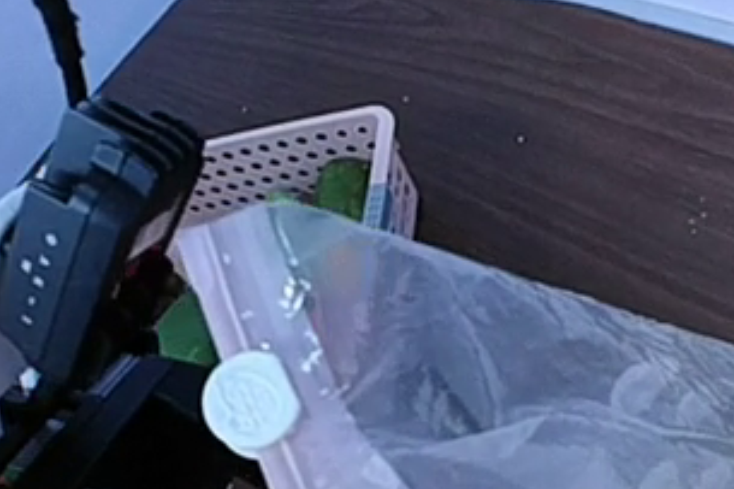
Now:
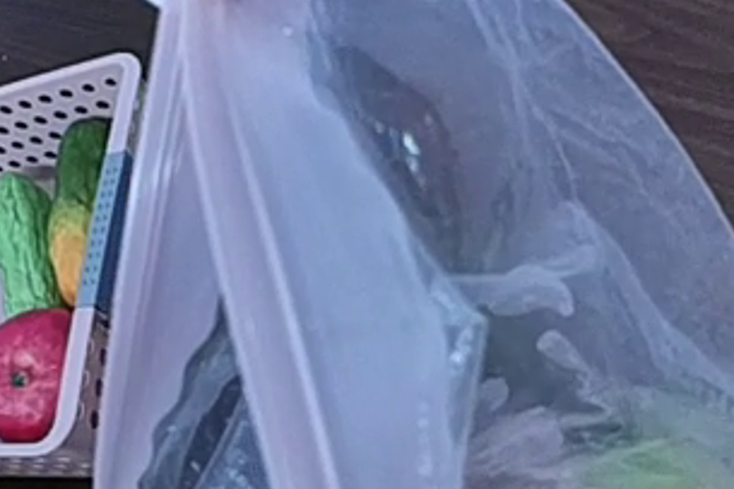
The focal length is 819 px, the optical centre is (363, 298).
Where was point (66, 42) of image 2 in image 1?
[305, 100]
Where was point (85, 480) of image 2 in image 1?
hidden
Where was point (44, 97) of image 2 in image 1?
[304, 146]
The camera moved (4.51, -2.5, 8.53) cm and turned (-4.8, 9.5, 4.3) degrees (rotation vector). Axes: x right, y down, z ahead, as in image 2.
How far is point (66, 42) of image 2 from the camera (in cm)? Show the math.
Same point in image 1: (305, 100)
Lens distortion: too large to triangulate
Depth ~ 55.1 cm
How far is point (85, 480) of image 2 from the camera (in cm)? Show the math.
Same point in image 1: hidden, so can't triangulate
Depth ~ 40.2 cm
